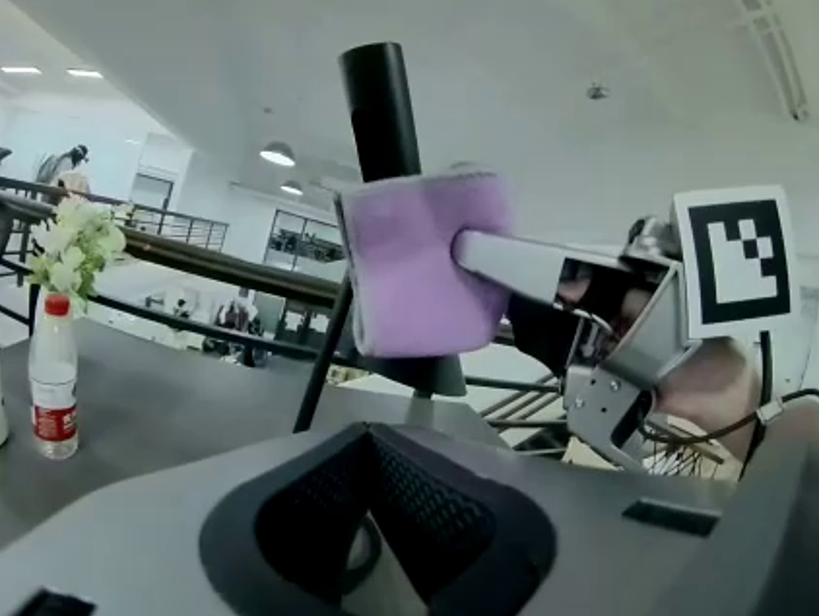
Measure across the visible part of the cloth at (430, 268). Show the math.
Real size ≈ 12.1 cm
Opposite edges: (420, 177), (440, 353)
Size in the image = √((440 − 420)² + (353 − 177)²) = 177 px
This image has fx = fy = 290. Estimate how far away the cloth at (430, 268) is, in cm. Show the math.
Depth = focal length × real size / size in the image = 290 × 12.1 / 177 = 19.8 cm
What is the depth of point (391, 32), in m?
2.514
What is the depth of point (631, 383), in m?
0.111
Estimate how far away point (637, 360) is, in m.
0.104
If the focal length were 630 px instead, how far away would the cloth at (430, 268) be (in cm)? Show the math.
Depth = focal length × real size / size in the image = 630 × 12.1 / 177 = 43.1 cm
